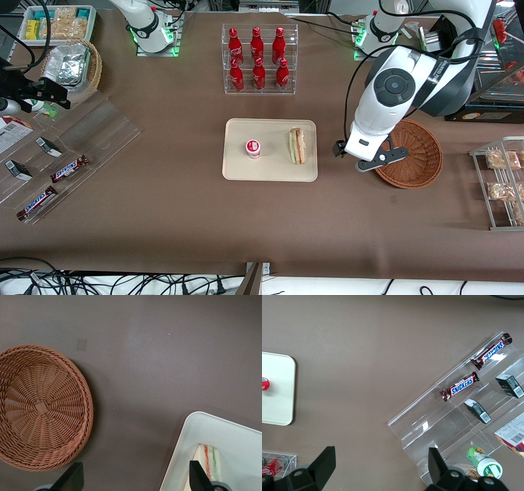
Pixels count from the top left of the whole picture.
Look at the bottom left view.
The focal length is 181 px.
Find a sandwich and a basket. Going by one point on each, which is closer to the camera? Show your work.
Sandwich: pixel (208, 462), depth ≈ 39.9 cm
Basket: pixel (42, 424), depth ≈ 45.0 cm
Compare the depths: 39.9 < 45.0
Closer: sandwich
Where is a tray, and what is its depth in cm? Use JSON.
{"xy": [249, 442], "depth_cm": 41.7}
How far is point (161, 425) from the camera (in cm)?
43.8
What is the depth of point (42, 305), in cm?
44.9
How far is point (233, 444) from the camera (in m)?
0.421
